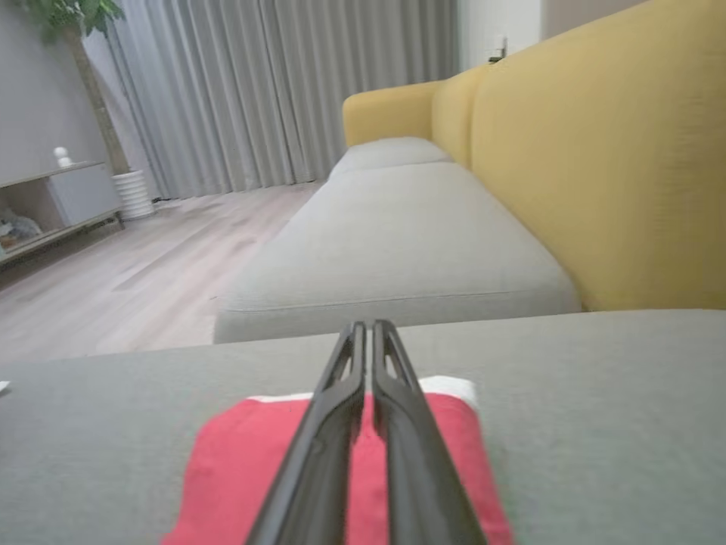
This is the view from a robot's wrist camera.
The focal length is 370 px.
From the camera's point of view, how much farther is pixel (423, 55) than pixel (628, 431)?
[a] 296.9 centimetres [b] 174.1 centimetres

[a]

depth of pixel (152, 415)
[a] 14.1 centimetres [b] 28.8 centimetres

[b]

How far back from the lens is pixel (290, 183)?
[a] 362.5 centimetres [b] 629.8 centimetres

[a]

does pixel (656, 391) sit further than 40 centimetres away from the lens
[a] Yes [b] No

[b]

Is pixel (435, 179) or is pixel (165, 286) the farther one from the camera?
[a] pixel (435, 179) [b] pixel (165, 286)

[b]

